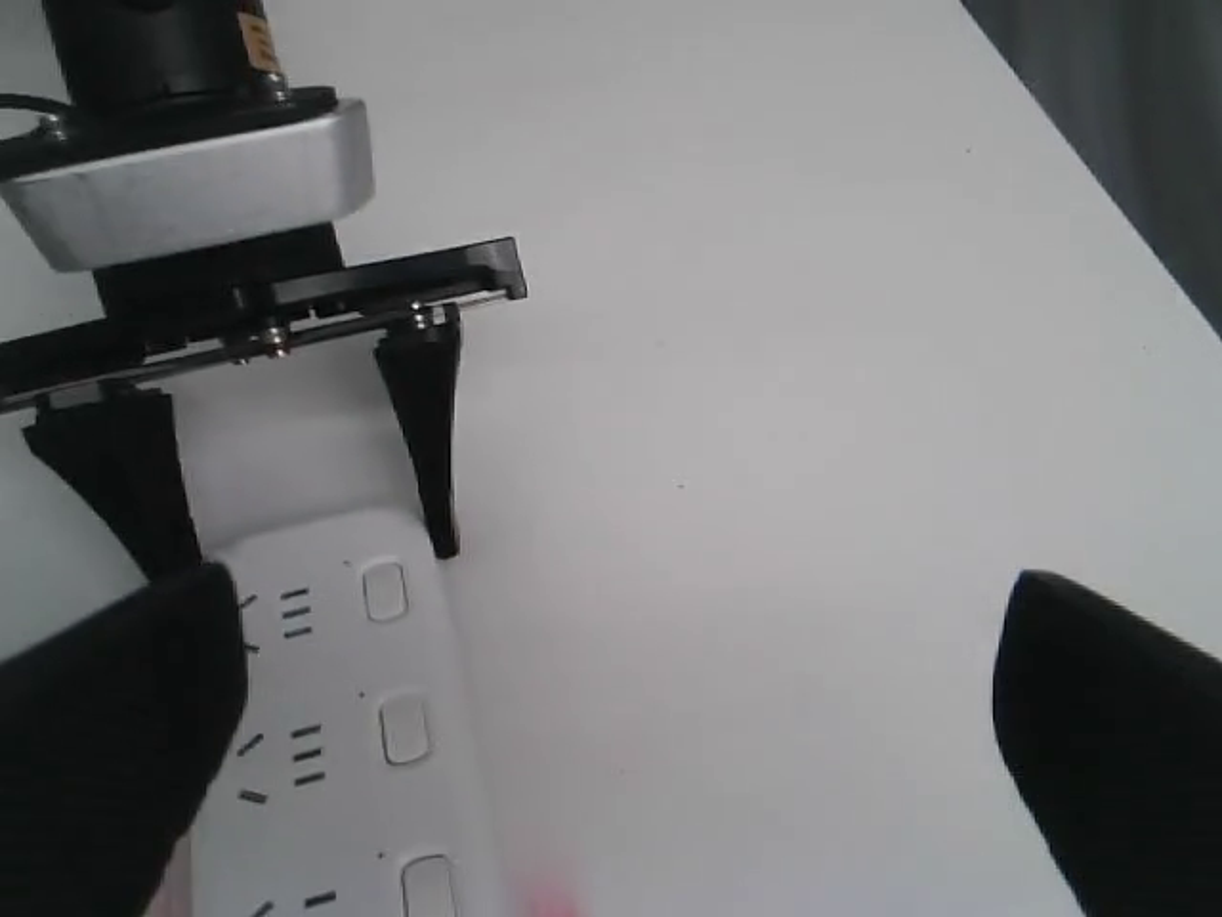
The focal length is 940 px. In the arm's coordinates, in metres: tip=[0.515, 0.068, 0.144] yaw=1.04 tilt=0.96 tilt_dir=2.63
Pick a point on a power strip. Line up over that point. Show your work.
Power strip: pixel (346, 807)
Spot straight below the gripper: (617, 899)
Offset right in the image: about -0.072 m
Offset up in the image: about 0.017 m
Image right, in the arm's axes = (cos(yaw), sin(yaw)) = (cos(1.04), sin(1.04)) = (0.506, 0.862)
Image up, in the arm's axes = (-sin(yaw), cos(yaw)) = (-0.862, 0.506)
Move = offset right * image right + offset up * image up = -0.072 * (0.506, 0.862) + 0.017 * (-0.862, 0.506) = (-0.051, -0.053) m
Goal = tip + move = (0.515, 0.068) + (-0.051, -0.053) = (0.464, 0.015) m
Distance to move = sqrt((-0.051)^2 + (-0.053)^2) = 0.074 m
Already lined up (within 0.02 m)? 0.074 >= 0.02, so no
